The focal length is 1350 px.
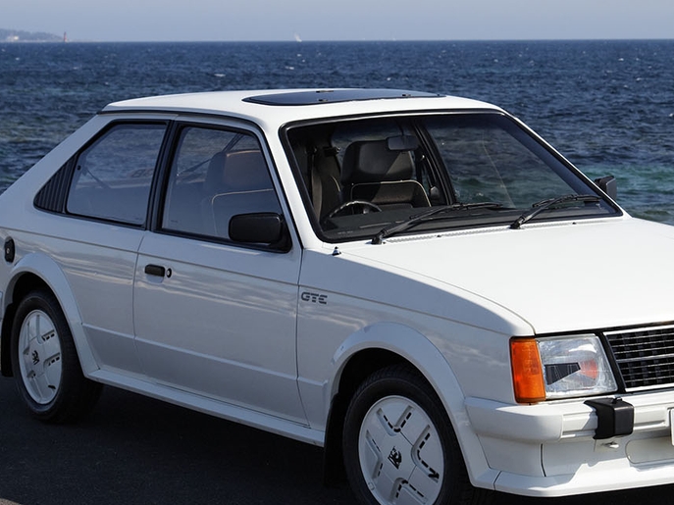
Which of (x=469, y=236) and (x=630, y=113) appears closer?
(x=469, y=236)

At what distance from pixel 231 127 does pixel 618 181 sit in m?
23.5

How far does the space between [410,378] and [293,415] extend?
81 centimetres

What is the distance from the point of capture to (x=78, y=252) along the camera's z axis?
22.4 feet

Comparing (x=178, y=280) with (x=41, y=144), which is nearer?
(x=178, y=280)

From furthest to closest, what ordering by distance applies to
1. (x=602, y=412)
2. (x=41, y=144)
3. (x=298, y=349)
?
(x=41, y=144)
(x=298, y=349)
(x=602, y=412)

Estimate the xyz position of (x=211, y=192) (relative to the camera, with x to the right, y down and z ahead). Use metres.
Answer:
(-0.57, -0.27, 6.22)

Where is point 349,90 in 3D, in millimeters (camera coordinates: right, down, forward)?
(65, -813, 6793)

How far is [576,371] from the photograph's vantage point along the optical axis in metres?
4.61

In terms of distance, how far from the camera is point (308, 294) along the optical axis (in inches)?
214

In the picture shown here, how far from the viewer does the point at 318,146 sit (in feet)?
19.9

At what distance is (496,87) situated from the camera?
258ft

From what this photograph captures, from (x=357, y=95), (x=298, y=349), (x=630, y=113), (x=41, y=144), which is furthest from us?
(x=630, y=113)

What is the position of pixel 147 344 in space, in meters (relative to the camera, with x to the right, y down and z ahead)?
(-0.88, 0.43, 6.37)

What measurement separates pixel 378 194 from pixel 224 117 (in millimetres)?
840

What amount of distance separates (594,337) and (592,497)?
4.07 feet

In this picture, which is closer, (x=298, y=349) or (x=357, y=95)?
(x=298, y=349)

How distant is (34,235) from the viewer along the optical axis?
283 inches

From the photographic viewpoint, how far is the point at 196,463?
6.42 meters

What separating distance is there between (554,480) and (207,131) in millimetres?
2607

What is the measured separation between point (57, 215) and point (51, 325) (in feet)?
1.87

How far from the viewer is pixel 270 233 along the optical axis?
5.53 meters

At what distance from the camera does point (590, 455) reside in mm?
4658
